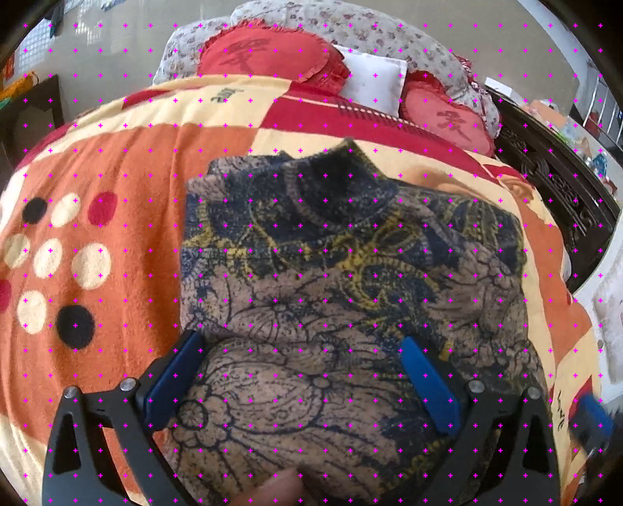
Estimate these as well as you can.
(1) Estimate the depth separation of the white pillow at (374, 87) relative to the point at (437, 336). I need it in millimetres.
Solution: 379 millimetres
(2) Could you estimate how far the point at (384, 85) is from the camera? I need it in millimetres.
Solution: 492 millimetres
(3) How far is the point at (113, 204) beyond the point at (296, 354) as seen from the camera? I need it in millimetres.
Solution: 24 millimetres
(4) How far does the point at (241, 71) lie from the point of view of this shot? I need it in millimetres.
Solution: 401 millimetres
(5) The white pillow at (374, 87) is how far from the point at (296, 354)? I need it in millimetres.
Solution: 675 millimetres
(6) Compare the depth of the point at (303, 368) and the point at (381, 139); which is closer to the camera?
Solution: The point at (303, 368)
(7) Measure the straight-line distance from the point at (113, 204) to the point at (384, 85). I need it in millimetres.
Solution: 692 millimetres
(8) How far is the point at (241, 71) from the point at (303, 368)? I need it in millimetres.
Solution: 598 millimetres
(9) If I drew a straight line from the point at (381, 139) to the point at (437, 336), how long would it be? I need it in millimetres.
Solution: 179 millimetres
